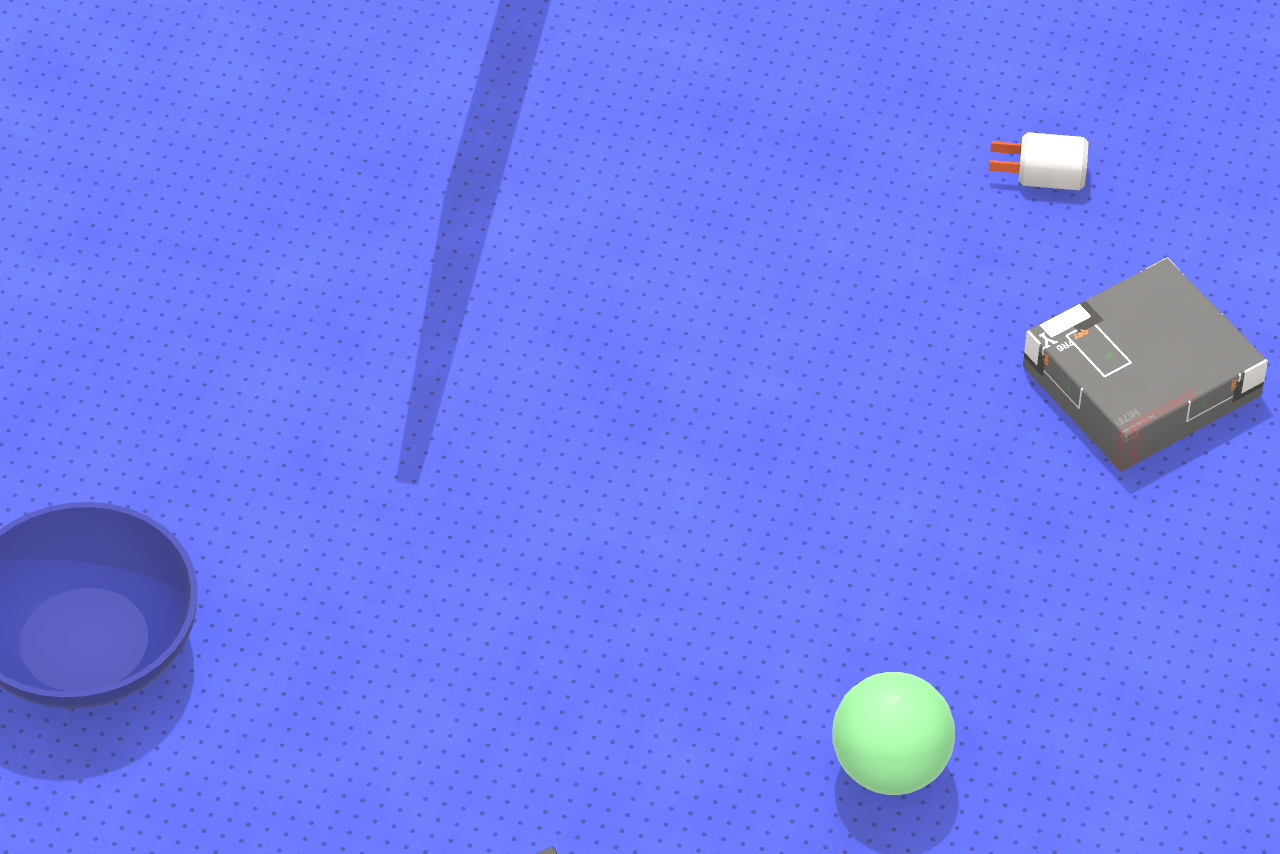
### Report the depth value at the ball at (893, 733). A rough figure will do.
1.8 m

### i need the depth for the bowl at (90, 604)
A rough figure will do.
1.9 m

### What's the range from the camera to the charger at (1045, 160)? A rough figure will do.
2.0 m

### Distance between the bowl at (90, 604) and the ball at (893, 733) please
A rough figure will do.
0.4 m

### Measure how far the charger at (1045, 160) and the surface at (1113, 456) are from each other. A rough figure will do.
0.2 m

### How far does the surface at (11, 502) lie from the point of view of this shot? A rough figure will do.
1.9 m

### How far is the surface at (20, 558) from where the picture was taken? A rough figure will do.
1.9 m

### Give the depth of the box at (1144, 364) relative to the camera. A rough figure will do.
2.0 m

